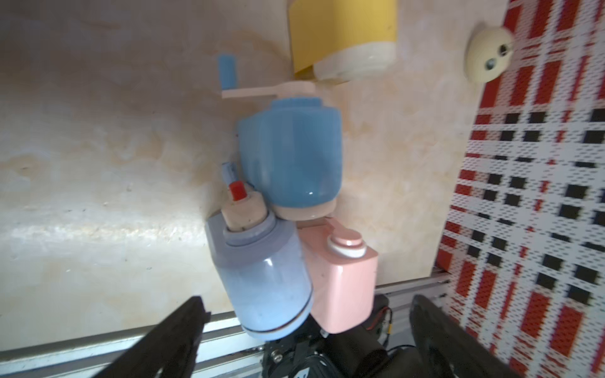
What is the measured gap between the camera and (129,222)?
15.4cm

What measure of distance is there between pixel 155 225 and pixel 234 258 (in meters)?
0.089

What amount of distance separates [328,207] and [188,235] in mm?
120

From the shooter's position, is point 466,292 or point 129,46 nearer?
point 129,46

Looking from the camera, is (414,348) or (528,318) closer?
(414,348)

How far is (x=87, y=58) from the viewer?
0.128 m

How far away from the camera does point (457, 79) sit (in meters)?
0.325

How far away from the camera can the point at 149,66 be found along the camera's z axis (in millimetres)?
143

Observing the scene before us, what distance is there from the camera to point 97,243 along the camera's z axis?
14.7cm

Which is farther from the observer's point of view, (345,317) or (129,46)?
(345,317)

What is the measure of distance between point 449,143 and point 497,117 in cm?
17.6

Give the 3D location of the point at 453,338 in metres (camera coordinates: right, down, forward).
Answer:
(0.047, 0.045, 0.068)

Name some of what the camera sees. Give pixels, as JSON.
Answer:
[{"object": "crank", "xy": [252, 92]}]

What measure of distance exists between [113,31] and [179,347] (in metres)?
0.171

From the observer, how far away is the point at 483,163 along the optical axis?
0.434 m

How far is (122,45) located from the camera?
0.135m

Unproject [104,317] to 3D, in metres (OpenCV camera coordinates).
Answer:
(-0.150, 0.091, 0.158)

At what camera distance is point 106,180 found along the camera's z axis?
14.3 cm
